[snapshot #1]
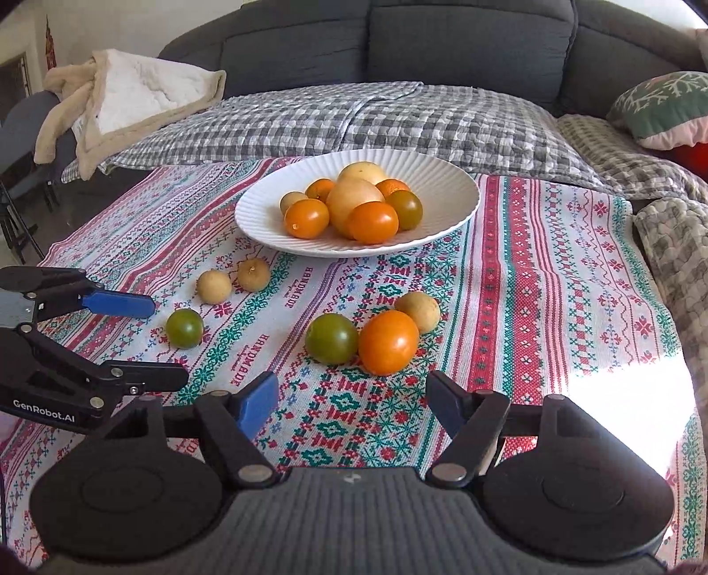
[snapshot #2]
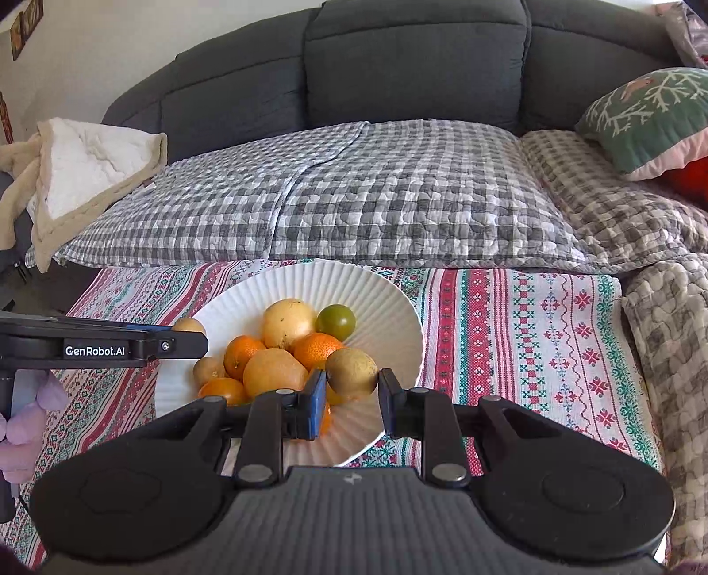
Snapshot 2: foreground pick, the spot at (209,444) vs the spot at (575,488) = The spot at (575,488)
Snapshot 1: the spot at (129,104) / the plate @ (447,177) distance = 1.24 m
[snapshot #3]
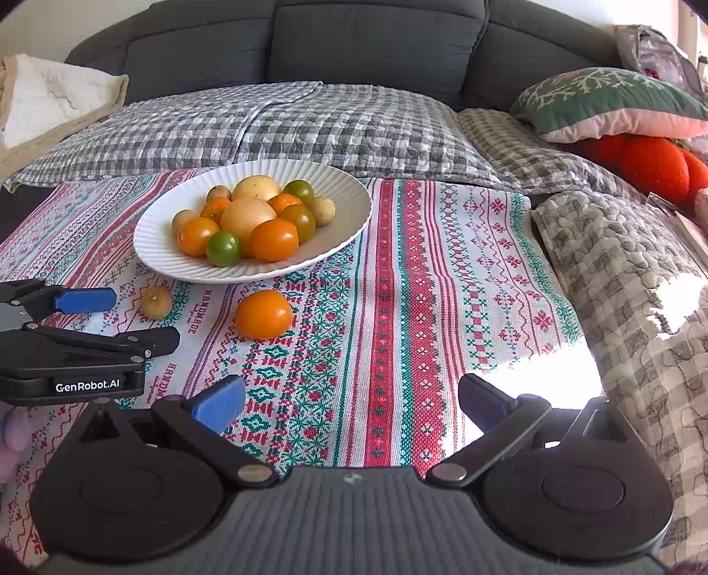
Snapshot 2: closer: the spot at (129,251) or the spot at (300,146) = The spot at (129,251)
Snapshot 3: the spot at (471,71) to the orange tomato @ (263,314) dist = 0.85 m
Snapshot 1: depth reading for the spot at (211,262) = 0.27 m
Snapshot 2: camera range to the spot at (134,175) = 0.88 m
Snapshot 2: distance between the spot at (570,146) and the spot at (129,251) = 0.84 m
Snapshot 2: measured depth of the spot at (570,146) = 0.47 m
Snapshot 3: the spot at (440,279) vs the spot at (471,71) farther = The spot at (471,71)
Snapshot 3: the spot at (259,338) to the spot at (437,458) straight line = 0.13 m
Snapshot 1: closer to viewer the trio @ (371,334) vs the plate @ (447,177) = The trio
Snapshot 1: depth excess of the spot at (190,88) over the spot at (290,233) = 0.69 m
